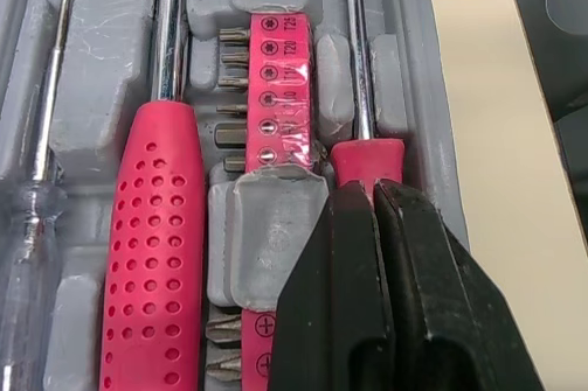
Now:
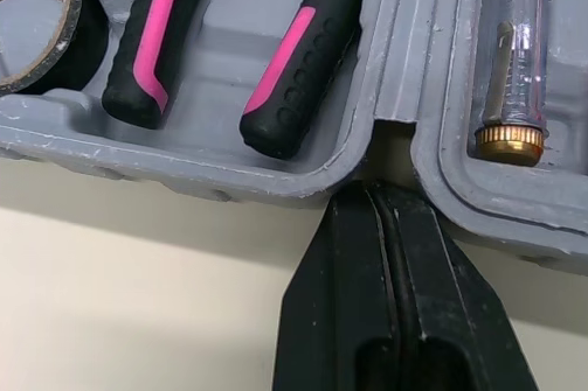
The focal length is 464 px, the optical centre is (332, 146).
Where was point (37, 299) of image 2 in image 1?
out of view
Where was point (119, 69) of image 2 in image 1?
out of view
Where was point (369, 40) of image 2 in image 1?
out of view
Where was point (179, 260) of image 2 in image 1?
out of view
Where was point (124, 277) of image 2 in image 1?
out of view
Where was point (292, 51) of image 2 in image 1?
out of view
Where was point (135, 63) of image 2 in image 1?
out of view
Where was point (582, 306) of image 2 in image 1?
out of view
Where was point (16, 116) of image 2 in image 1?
out of view
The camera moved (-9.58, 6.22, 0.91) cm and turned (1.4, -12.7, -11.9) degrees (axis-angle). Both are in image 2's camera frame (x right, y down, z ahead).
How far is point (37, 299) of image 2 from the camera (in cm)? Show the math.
In image 1: out of view, so can't triangulate
Depth: about 9.4 cm
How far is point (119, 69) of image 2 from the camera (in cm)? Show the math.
In image 1: out of view, so can't triangulate
Depth: about 9.6 cm
